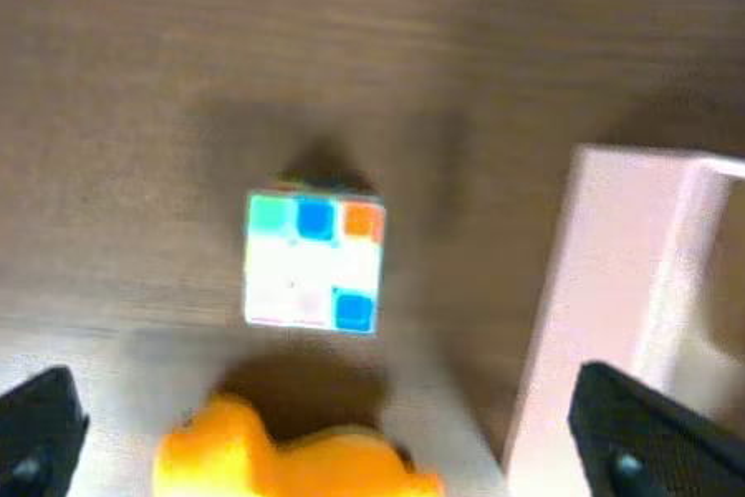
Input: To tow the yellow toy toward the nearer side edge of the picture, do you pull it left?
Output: yes
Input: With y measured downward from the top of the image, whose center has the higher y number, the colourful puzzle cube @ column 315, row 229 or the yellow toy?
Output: the yellow toy
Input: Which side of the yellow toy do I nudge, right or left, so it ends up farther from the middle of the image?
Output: right
